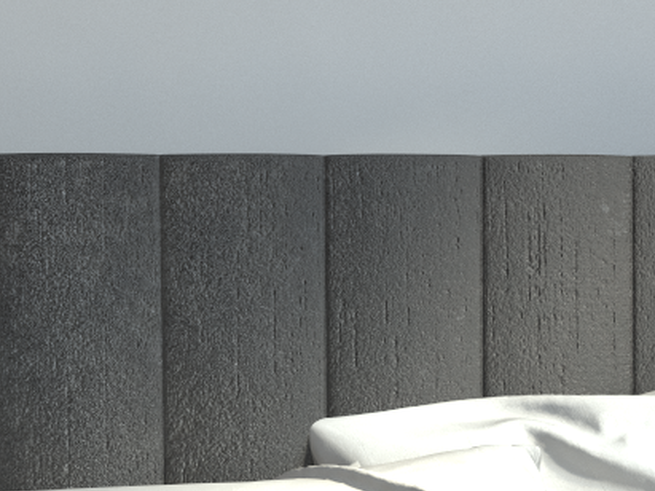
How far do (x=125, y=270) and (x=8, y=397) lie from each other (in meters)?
0.17

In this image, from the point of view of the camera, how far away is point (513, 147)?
166 cm

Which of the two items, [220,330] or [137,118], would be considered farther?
[137,118]

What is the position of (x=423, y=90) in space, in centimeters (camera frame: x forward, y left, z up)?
(163, -11, 18)

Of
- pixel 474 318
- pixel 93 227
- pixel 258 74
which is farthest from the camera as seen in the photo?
pixel 258 74

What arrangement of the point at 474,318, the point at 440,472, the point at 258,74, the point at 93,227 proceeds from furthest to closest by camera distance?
1. the point at 258,74
2. the point at 474,318
3. the point at 93,227
4. the point at 440,472

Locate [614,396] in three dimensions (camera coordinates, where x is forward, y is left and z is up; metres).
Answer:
(1.43, -0.28, -0.15)

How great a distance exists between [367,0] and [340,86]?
103mm

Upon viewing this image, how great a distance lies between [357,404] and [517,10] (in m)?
0.52

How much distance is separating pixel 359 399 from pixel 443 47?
44 cm

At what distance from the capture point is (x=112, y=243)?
1375 millimetres

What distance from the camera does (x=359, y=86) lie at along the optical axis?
1.61 m

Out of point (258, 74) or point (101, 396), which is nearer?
point (101, 396)

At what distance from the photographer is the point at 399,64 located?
1.62 meters

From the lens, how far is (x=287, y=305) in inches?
56.1

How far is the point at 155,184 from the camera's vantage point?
4.55ft

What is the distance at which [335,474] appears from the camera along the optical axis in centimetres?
129

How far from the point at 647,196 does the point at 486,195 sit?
0.18 meters

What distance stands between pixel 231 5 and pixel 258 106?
4.6 inches

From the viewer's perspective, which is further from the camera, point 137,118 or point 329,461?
point 137,118

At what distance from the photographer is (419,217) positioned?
1.46 meters

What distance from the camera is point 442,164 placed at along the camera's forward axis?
1.47 m

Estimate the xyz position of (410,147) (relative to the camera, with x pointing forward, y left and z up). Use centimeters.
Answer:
(163, -9, 11)
